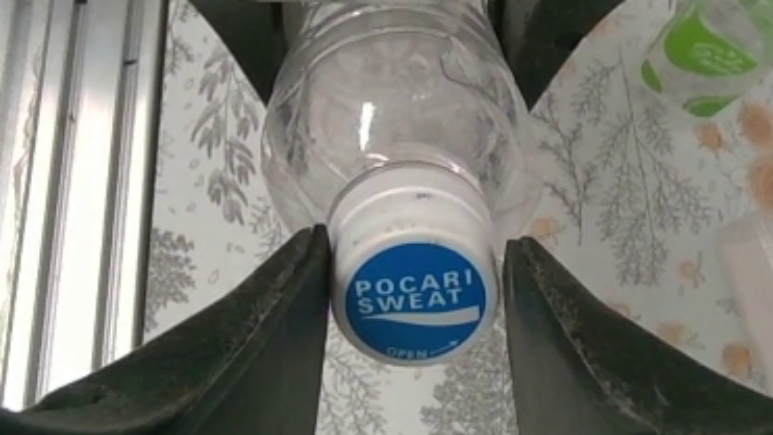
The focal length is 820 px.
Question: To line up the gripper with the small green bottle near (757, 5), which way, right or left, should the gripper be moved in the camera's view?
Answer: right

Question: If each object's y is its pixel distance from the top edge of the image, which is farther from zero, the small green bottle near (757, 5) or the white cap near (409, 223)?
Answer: the white cap

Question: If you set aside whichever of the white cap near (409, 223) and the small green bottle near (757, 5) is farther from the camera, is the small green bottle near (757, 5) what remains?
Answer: no

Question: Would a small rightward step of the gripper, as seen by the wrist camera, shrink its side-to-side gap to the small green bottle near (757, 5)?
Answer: yes

